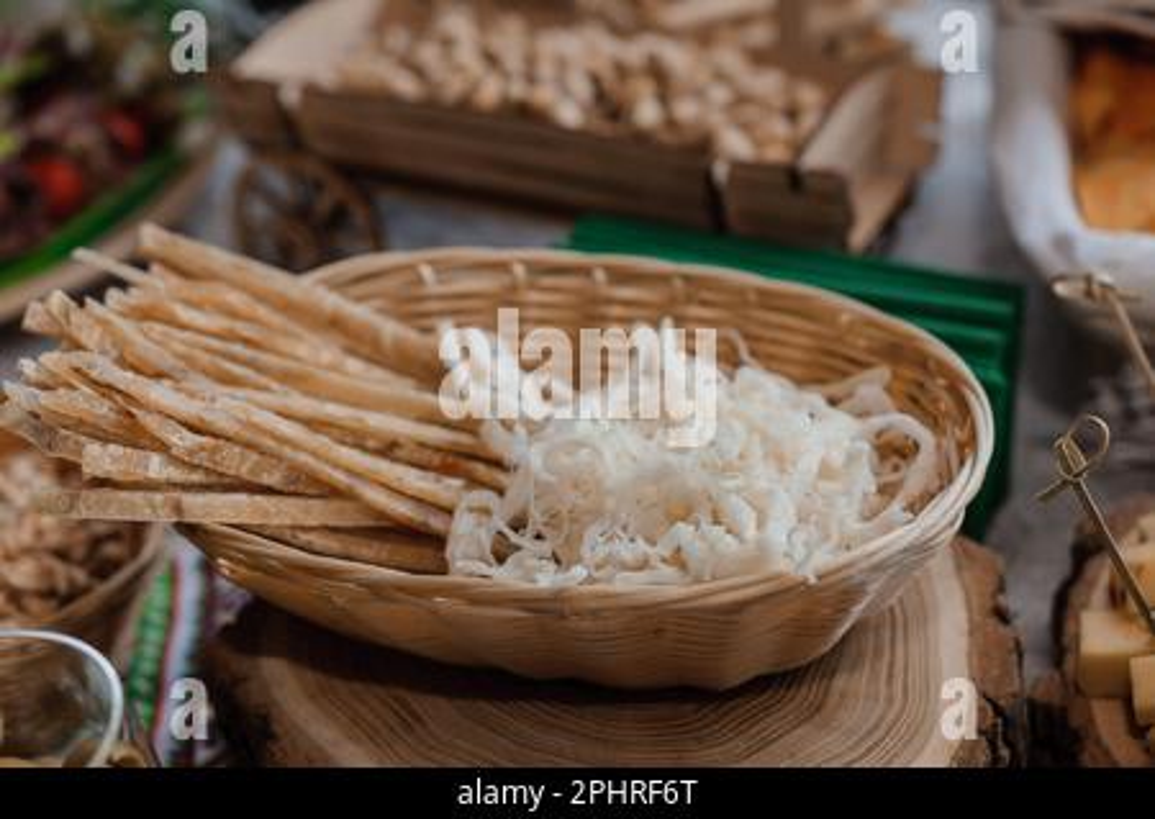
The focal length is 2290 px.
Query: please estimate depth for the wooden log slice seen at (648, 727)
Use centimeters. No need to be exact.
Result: That's 67 centimetres.
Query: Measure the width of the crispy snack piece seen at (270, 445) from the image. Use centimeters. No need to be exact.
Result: I'd say 1 centimetre.
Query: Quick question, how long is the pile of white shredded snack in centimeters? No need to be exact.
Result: Around 14 centimetres, longest side.
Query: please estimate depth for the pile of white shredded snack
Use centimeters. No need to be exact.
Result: 66 centimetres or so.
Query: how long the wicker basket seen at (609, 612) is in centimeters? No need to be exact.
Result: It's 23 centimetres long.
